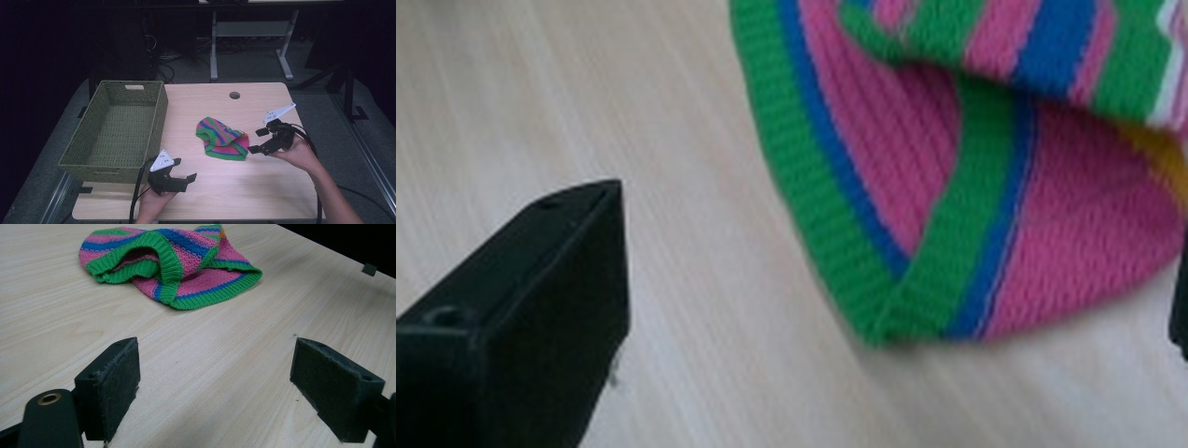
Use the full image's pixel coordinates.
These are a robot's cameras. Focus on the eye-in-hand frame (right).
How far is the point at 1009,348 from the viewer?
0.190 m

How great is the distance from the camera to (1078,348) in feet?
0.610

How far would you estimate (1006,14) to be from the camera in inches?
7.26

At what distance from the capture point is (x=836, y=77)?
8.93 inches

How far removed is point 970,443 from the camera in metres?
0.184

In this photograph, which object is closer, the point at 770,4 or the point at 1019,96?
the point at 1019,96

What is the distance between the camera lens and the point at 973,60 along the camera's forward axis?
0.176 metres

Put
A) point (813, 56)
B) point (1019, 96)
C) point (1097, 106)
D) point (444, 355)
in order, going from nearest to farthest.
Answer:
point (444, 355)
point (1097, 106)
point (1019, 96)
point (813, 56)

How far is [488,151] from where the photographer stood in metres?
0.249

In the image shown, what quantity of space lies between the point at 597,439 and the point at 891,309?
90 millimetres

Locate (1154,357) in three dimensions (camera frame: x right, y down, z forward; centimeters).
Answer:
(9.3, 3.5, 18.1)

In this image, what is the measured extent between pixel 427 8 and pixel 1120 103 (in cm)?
25.6

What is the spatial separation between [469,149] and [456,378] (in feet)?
0.684

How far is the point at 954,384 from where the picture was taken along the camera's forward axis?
19.0cm

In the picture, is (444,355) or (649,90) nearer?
(444,355)

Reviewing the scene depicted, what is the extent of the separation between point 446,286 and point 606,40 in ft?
0.660

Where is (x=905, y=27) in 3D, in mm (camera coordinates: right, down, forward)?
(29, -50, 177)
